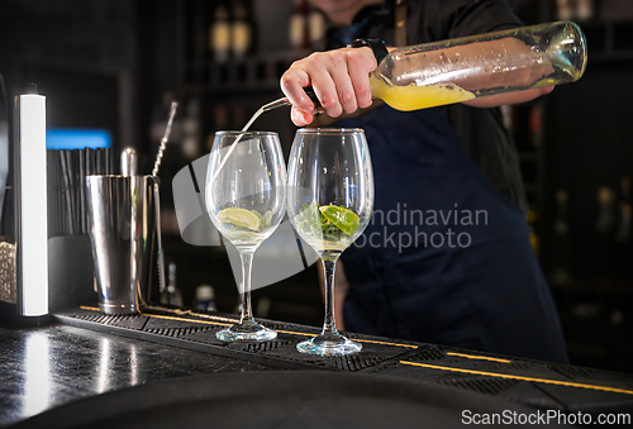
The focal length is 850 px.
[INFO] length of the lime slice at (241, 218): 0.044 meters
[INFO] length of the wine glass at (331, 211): 0.216 meters
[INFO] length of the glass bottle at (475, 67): 0.366 meters
